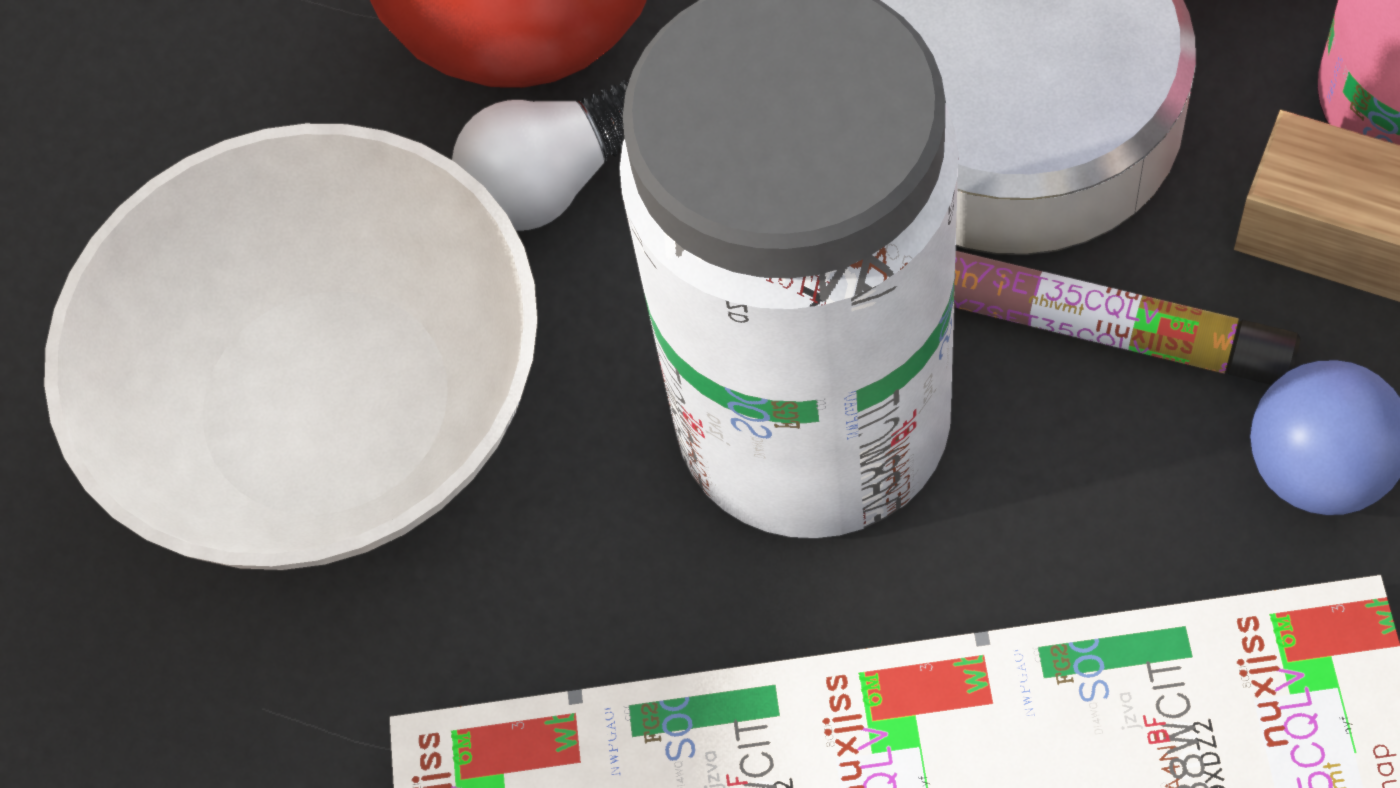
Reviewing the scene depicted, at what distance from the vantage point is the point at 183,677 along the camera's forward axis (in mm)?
529

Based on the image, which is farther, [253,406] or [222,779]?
[253,406]

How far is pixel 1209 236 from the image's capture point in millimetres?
557

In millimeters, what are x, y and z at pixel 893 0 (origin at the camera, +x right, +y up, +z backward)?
(47, 96, -554)

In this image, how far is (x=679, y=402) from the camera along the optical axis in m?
0.49

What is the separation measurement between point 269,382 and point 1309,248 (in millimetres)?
254

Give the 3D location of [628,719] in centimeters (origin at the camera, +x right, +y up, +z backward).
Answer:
(-1.6, -7.2, -50.3)

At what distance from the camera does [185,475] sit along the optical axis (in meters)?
0.54

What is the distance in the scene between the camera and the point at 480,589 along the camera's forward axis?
532 mm

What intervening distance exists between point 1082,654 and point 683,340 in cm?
12.0

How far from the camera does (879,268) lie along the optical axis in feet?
1.39

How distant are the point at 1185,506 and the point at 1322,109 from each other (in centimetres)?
11.3

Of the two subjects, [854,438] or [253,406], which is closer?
[854,438]

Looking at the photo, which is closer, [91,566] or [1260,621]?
[1260,621]

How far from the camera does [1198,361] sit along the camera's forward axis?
534mm

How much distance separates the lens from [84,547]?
54.6cm

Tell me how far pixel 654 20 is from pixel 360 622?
0.18 metres
